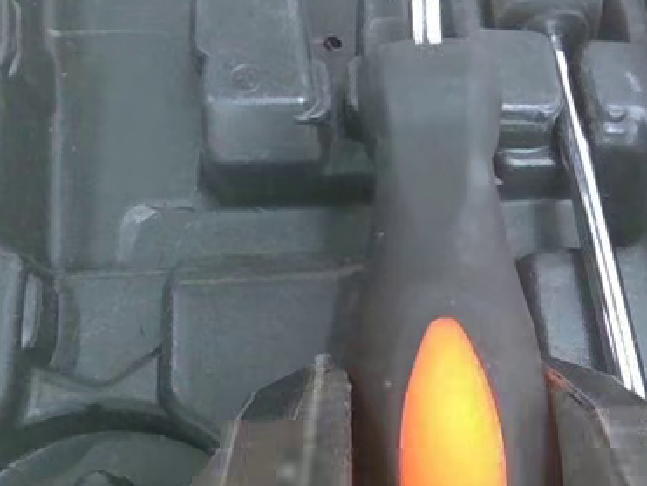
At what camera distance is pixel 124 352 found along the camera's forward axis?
11.1cm

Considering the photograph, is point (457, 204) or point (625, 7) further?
point (625, 7)

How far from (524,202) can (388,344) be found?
0.07 m

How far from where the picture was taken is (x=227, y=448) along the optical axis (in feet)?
0.23

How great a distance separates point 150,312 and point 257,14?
0.06 m

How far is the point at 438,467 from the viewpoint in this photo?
6.9 centimetres

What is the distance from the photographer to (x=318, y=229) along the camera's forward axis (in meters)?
0.13

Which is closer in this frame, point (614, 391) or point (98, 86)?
point (614, 391)

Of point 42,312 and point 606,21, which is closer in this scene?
point 42,312

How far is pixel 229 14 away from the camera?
0.438ft

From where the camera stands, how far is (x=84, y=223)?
5.04 inches

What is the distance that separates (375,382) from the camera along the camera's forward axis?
0.08 metres

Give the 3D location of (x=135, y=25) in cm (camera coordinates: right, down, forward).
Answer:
(-3.9, -4.5, 15.2)

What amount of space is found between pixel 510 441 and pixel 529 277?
0.162 feet

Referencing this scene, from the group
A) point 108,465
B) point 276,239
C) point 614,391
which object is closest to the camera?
point 614,391

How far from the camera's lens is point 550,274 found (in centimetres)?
11.5

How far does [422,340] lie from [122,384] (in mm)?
54

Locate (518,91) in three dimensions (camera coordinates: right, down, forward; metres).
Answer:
(0.035, -0.028, 0.126)

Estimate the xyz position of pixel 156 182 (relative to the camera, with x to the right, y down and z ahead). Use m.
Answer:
(-0.031, -0.011, 0.134)

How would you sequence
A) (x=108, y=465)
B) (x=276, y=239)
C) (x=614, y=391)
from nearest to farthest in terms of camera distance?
(x=614, y=391), (x=108, y=465), (x=276, y=239)

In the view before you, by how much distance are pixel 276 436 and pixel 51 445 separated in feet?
0.17

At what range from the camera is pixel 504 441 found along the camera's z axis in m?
0.07

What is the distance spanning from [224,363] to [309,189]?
0.127 feet
